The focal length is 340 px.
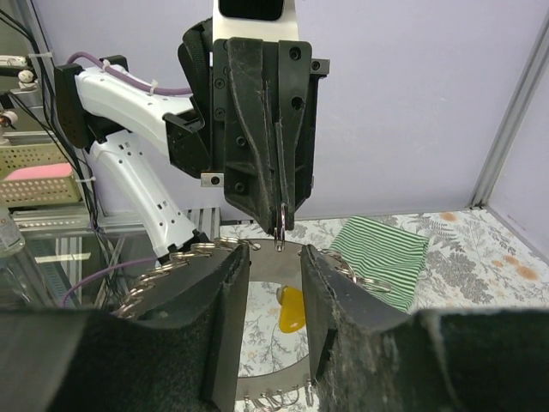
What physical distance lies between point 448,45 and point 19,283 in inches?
39.97

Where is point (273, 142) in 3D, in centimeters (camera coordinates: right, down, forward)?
(-0.2, -3.6, 18.1)

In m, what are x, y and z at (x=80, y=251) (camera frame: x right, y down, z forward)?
(-0.460, 0.098, 0.776)

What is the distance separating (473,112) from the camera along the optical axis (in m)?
0.80

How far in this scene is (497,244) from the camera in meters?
0.77

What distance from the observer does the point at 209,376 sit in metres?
0.06

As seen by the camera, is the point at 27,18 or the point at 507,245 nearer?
the point at 27,18

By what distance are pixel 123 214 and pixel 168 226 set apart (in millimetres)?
395

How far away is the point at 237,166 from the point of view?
0.21m

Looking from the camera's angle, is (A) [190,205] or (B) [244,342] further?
(A) [190,205]

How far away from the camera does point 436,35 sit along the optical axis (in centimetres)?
69.0

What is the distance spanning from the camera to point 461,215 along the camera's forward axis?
0.87 metres

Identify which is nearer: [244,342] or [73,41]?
[244,342]

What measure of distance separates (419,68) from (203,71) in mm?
606

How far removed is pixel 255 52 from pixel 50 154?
1108 millimetres

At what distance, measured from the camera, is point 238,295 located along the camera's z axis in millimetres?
106

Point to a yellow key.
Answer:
(292,310)

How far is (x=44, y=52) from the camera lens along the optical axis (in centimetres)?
60.0
